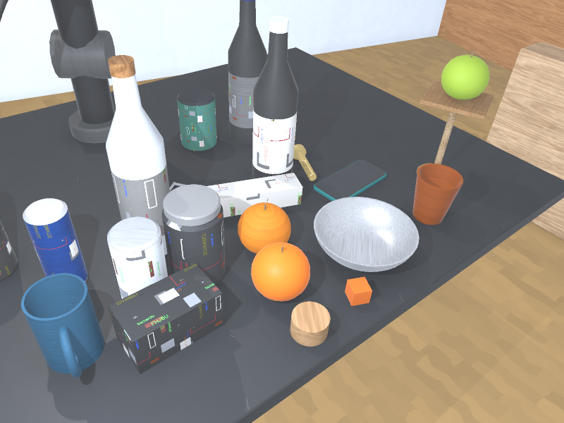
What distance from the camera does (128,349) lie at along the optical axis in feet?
1.88

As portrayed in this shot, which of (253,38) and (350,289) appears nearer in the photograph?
(350,289)

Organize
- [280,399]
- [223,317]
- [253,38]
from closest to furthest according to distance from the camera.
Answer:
[280,399]
[223,317]
[253,38]

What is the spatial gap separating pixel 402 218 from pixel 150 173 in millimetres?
406

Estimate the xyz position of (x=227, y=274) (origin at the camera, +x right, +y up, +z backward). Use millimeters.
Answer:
(-83, -95, -711)

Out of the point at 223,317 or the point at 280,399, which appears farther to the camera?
the point at 223,317

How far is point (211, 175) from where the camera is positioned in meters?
0.91

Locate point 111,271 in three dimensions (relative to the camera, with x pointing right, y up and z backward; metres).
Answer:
(-0.256, -0.090, -0.703)

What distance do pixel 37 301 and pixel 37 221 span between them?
0.328ft

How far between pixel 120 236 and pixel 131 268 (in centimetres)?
4.3

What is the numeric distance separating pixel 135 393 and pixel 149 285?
5.05 inches

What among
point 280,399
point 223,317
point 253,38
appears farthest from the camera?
point 253,38

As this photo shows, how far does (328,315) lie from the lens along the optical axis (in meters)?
0.62

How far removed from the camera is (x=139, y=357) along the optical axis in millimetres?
556

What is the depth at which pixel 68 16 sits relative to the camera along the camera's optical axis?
2.714 ft

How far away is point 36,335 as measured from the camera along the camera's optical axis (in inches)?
20.93

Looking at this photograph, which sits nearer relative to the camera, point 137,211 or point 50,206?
point 50,206

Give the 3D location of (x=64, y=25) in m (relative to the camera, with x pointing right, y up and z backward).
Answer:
(-0.389, 0.332, -0.840)

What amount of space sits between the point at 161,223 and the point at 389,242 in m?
0.36

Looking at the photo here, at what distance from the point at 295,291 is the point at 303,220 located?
0.20 meters

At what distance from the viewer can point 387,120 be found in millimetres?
1118

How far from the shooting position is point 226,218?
2.665 ft

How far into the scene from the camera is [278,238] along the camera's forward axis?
707mm
